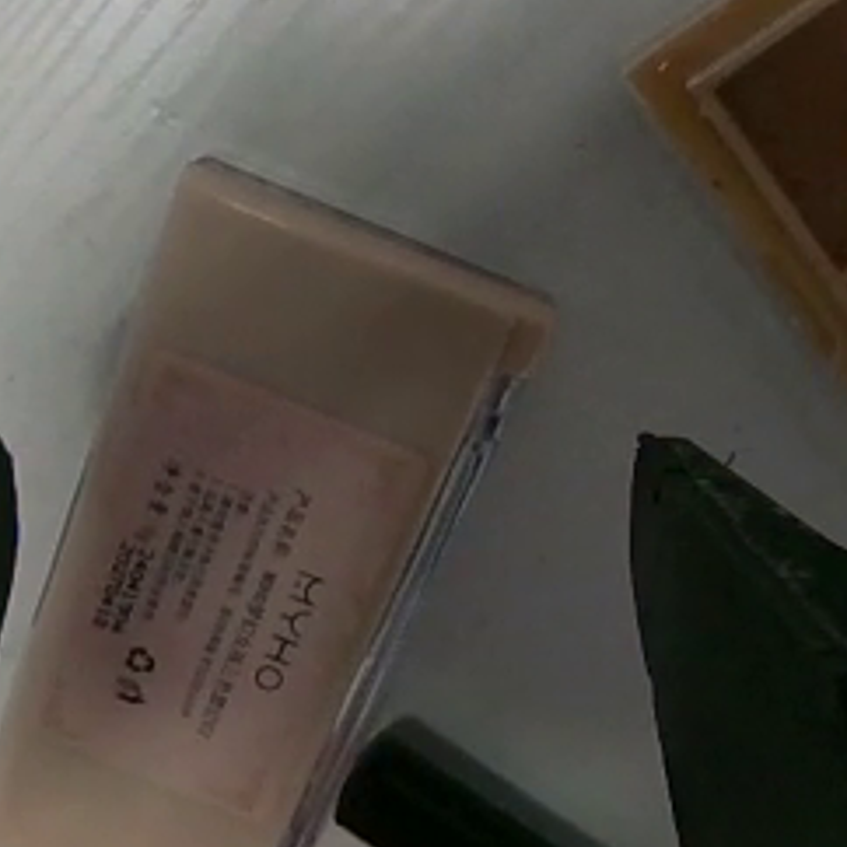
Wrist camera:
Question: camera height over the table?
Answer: It's 156 millimetres up.

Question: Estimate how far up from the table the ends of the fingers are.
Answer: I'd estimate 23 millimetres.

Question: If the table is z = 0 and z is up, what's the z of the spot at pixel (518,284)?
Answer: Its height is 0 millimetres.

